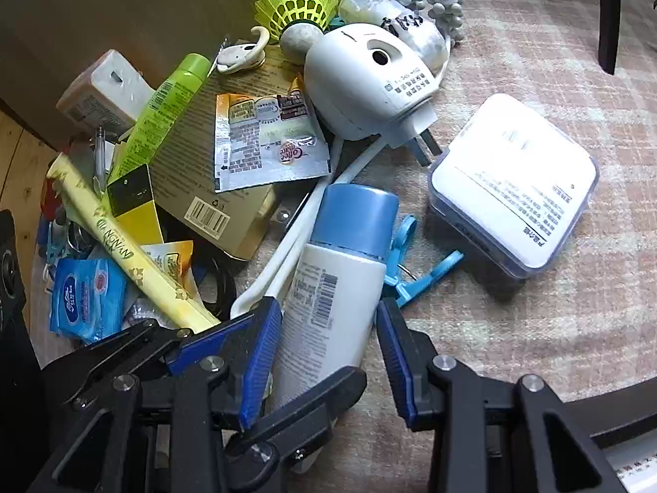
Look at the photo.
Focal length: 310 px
Does dragging the long yellow wrapper rightward take it away from the middle of the image?
Answer:
No.
After a horizontal flip of the picture, would the blue cap seen at (355, 220) sit further to the right or left than the long yellow wrapper?
Answer:
Left.
